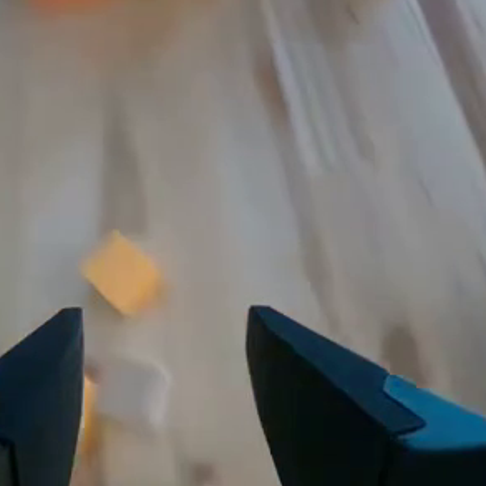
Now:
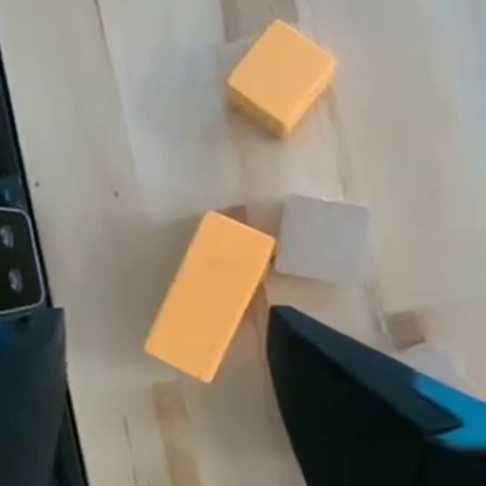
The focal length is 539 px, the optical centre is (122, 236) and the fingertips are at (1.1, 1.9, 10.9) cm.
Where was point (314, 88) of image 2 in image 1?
[141, 286]
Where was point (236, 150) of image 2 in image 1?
[95, 323]
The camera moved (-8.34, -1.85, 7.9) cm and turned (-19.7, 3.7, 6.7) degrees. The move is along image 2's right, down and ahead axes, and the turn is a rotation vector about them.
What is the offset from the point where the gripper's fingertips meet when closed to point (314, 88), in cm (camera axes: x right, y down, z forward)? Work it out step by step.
Same point in image 1: (141, 286)
Lens distortion: small
With the camera's turn undone = (141, 286) rotated by (19.7, -3.7, -6.7) degrees = (101, 97)
Disparity in x = 101 - 314 = -213 px
Pixels from centre = 101 - 122 = -21 px
Depth = (focal length * move right - pixels from centre * move ahead) / disparity = (539 * (-8.34) - (-21) * 7.9) / (-213) = (-4495.26 - (-165.9)) / (-213) = -4329.36 / (-213) = 20.3 cm
Right of the camera = (x - centre x) * depth / focal length = (314 - 122) * 20.3 / 539 = 7.2 cm
Down from the camera = (y - centre y) * depth / focal length = (88 - 236) * 20.3 / 539 = -5.6 cm
From the fingertips = (right, down, depth) - fingertips = (7.2, -5.6, 20.3) - (1.1, 1.9, 10.9) = (6.1, -7.5, 9.4) cm
Between the fingers? no
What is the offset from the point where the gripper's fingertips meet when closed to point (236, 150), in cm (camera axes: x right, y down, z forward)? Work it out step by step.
Same point in image 1: (95, 323)
Lens distortion: small
With the camera's turn undone = (95, 323) rotated by (19.7, -3.7, -6.7) degrees = (59, 141)
Disparity in x = 59 - 236 = -177 px
Pixels from centre = 59 - 122 = -63 px
Depth = (focal length * move right - pixels from centre * move ahead) / disparity = (539 * (-8.34) - (-63) * 7.9) / (-177) = (-4495.26 - (-497.7)) / (-177) = -3997.56 / (-177) = 22.6 cm
Right of the camera = (x - centre x) * depth / focal length = (236 - 122) * 22.6 / 539 = 4.8 cm
Down from the camera = (y - centre y) * depth / focal length = (150 - 236) * 22.6 / 539 = -3.6 cm
From the fingertips = (right, down, depth) - fingertips = (4.8, -3.6, 22.6) - (1.1, 1.9, 10.9) = (3.7, -5.5, 11.7) cm
Between the fingers? no
